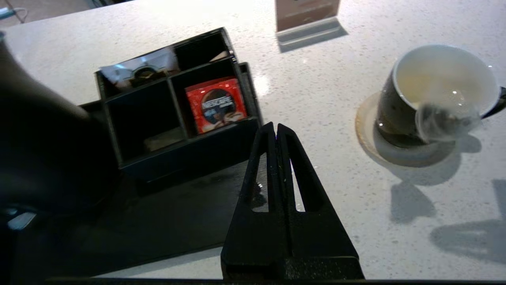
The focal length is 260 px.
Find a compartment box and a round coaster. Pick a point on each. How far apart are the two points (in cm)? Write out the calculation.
Compartment box: at (178, 158), depth ≈ 30.9 cm
Round coaster: at (366, 133), depth ≈ 34.0 cm
Offset across the image ≈ 24.3 cm
Depth offset = 34.0 - 30.9 = 3.1 cm
Total distance = √(offset across the image² + depth offset²) = √(24.3² + 3.1²) = 24.5 cm
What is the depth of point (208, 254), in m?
0.307
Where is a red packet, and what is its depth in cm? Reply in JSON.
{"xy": [216, 103], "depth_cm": 32.1}
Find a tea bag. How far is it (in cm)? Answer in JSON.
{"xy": [438, 123], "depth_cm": 22.3}
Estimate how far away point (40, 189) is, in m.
0.276
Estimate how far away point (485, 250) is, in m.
0.271
